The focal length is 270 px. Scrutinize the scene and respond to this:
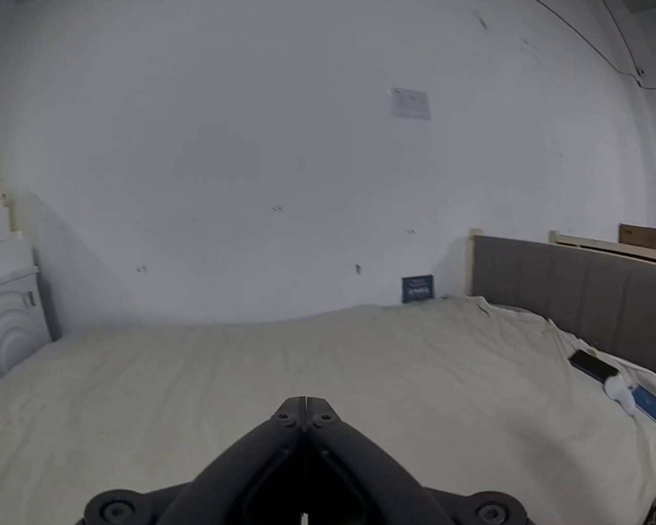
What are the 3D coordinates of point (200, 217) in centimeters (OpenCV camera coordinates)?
(-53.2, -19.7, 106.4)

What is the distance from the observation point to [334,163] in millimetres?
1152

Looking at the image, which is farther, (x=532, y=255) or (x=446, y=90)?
(x=446, y=90)

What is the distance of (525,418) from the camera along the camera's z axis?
41.6cm

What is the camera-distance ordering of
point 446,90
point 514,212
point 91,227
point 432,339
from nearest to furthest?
1. point 432,339
2. point 91,227
3. point 446,90
4. point 514,212

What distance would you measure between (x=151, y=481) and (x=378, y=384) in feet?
1.747

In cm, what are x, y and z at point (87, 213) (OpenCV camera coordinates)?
(-111.6, -25.7, 93.5)

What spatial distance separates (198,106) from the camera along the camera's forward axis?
0.991 meters

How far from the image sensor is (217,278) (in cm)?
111.0

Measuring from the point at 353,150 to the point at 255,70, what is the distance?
1.921 ft

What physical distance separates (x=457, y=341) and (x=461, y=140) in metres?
1.052

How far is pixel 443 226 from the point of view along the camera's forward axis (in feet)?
4.260

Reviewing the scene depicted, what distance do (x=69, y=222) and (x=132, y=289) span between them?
0.498 m

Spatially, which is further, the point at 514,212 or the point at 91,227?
the point at 514,212

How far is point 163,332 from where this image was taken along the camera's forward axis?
96.0cm

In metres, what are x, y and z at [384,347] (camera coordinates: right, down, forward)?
(0.177, 0.260, 0.811)

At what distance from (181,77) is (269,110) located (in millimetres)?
460

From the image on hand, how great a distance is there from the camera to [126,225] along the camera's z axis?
0.992m

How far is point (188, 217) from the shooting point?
1.053 m

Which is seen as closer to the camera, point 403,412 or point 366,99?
point 403,412

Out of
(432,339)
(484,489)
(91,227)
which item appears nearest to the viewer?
(484,489)

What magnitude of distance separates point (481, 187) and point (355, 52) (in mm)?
951

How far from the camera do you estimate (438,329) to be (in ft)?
2.965
